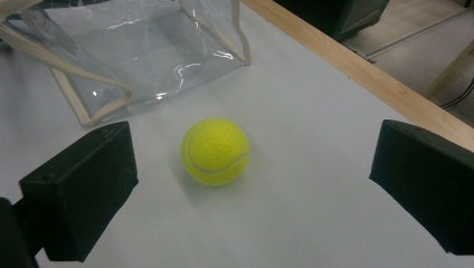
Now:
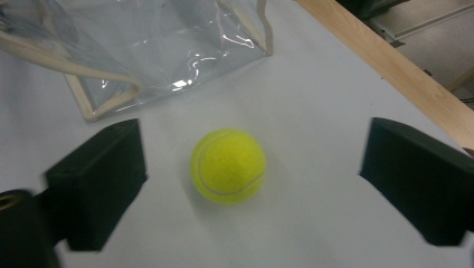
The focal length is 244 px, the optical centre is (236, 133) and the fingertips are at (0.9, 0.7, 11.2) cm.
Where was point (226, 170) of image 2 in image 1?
[213, 148]
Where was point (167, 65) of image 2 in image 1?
[156, 76]
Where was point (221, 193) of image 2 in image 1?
[210, 171]
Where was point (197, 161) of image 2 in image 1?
[187, 145]
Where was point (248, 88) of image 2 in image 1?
[230, 92]
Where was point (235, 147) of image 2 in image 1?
[220, 129]
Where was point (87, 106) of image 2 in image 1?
[84, 114]
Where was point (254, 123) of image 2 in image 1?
[238, 120]
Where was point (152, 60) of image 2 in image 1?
[143, 72]
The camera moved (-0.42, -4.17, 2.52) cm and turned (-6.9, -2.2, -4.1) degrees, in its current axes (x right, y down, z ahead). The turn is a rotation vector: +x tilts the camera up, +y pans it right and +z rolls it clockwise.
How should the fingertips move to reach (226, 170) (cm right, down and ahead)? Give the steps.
Match in image 1: (213, 148)
Lens distortion: small
Without the rotation = (213, 148) rotated by (6.9, 2.2, 4.1) degrees = (222, 117)
Disparity in y = 117 - 170 = -53 px
Pixels from centre = 117 - 133 = -16 px
Depth = (focal length * move down - pixels from centre * move ahead) / disparity = (244 * (-4.17) - (-16) * 2.52) / (-53) = (-1017.48 - (-40.32)) / (-53) = -977.16 / (-53) = 18.4 cm
Right of the camera = (x - centre x) * depth / focal length = (226 - 236) * 18.4 / 244 = -0.8 cm
Down from the camera = (y - centre y) * depth / focal length = (170 - 133) * 18.4 / 244 = 2.8 cm
From the fingertips = (right, down, depth) - fingertips = (-0.8, 2.8, 18.4) - (0.9, 0.7, 11.2) = (-1.7, 2.1, 7.2) cm
Between the fingers? no
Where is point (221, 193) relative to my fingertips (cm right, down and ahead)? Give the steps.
Match in image 1: (210, 171)
Lens distortion: small
Without the rotation = (210, 171) rotated by (6.9, 2.2, 4.1) degrees = (218, 140)
Disparity in y = 140 - 193 = -53 px
Pixels from centre = 140 - 133 = 7 px
Depth = (focal length * move down - pixels from centre * move ahead) / disparity = (244 * (-4.17) - 7 * 2.52) / (-53) = (-1017.48 - 17.64) / (-53) = -1035.12 / (-53) = 19.5 cm
Right of the camera = (x - centre x) * depth / focal length = (221 - 236) * 19.5 / 244 = -1.2 cm
Down from the camera = (y - centre y) * depth / focal length = (193 - 133) * 19.5 / 244 = 4.8 cm
From the fingertips = (right, down, depth) - fingertips = (-1.2, 4.8, 19.5) - (0.9, 0.7, 11.2) = (-2.1, 4.1, 8.3) cm
Between the fingers? no
